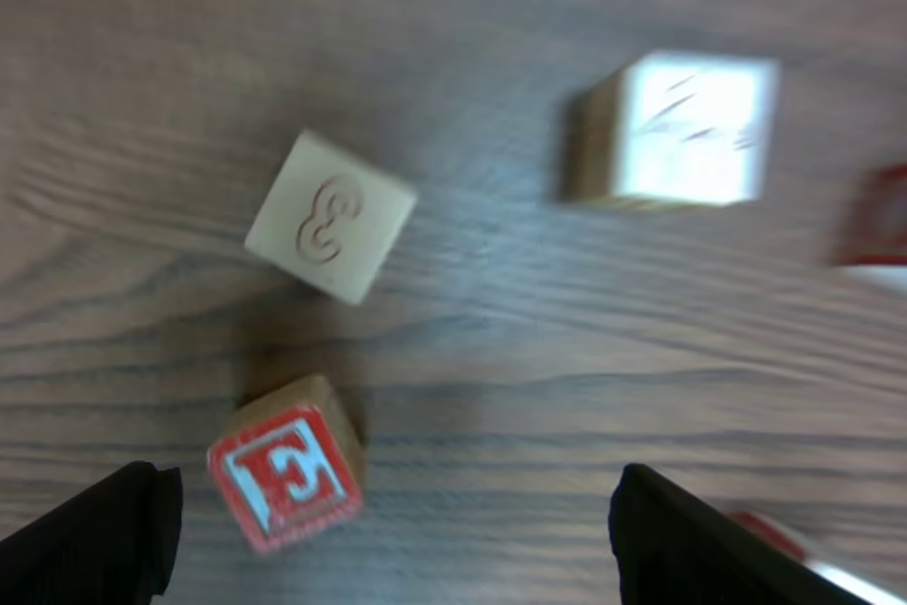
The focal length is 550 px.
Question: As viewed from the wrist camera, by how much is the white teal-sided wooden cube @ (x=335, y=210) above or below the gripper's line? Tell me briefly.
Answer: 3.6 centimeters up in the wrist view.

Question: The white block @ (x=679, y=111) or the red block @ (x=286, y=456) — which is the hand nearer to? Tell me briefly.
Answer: The answer is the red block.

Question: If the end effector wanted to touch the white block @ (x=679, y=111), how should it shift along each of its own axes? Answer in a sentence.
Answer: Move the gripper 6.9 centimeters right, 5.7 centimeters up and 5.9 centimeters forward.

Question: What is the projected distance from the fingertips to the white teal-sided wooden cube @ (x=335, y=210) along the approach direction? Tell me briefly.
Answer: Roughly 5.1 centimeters.

